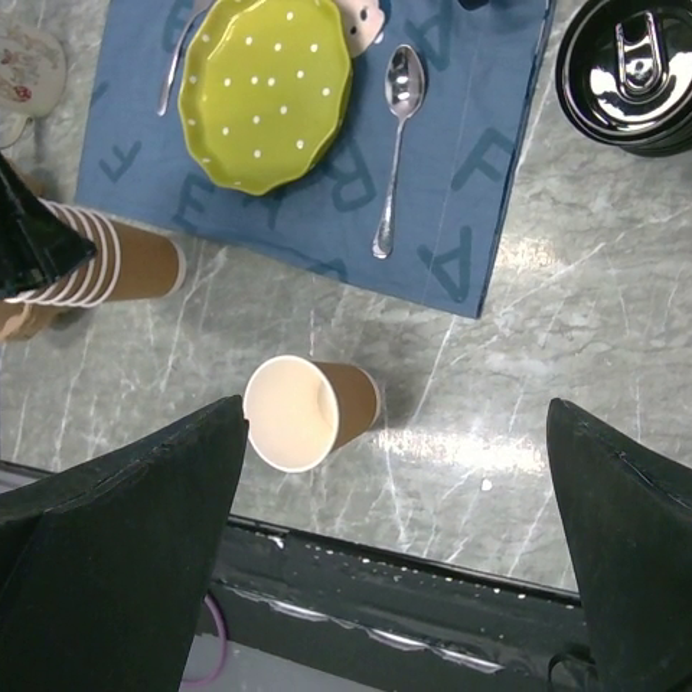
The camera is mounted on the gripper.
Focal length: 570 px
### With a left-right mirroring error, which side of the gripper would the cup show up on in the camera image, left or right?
right

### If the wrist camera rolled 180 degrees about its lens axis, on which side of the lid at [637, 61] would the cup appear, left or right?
right

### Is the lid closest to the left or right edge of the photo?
right

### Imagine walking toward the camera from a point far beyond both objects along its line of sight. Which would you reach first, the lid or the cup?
the cup

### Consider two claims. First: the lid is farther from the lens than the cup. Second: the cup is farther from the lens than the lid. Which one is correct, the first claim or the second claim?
the second claim

